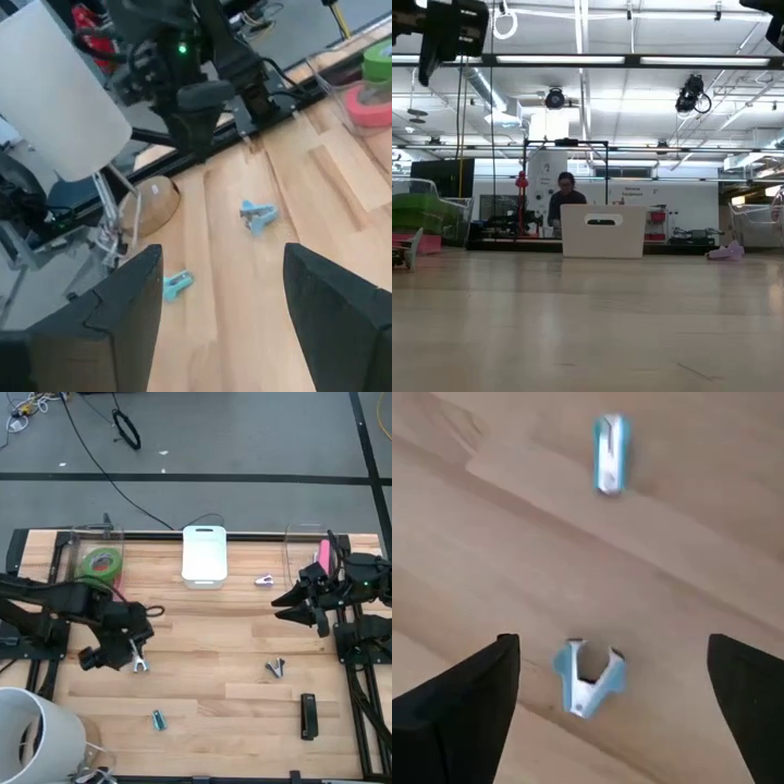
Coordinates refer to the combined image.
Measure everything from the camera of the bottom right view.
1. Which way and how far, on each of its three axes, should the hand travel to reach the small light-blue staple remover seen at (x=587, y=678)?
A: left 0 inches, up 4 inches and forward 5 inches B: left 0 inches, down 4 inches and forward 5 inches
B
